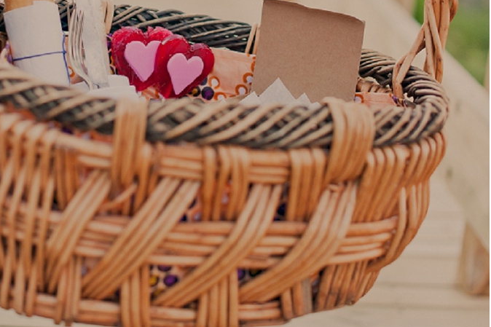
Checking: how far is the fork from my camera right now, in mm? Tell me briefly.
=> Around 875 millimetres.
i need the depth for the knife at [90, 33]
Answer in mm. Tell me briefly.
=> The camera is 878 millimetres from the knife at [90, 33].
